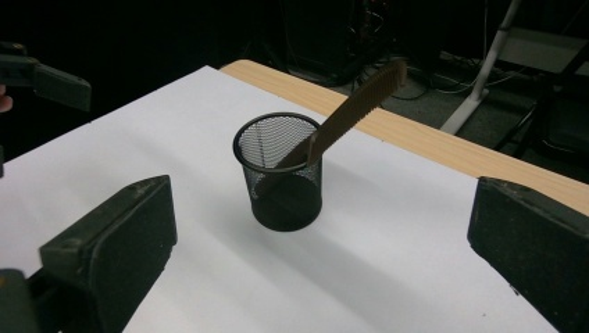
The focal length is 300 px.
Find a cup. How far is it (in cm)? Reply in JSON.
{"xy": [282, 188], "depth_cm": 28.0}
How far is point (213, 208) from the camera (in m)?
0.358
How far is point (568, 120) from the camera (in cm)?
77.9
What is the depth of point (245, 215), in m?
0.349
